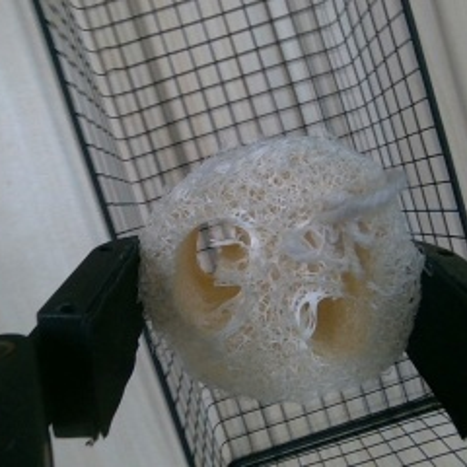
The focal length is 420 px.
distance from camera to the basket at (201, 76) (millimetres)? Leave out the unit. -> 249
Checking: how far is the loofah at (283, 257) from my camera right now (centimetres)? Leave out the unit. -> 7.5
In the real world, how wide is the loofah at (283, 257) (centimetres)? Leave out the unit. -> 5.4
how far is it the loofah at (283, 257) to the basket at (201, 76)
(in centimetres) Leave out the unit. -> 20.1
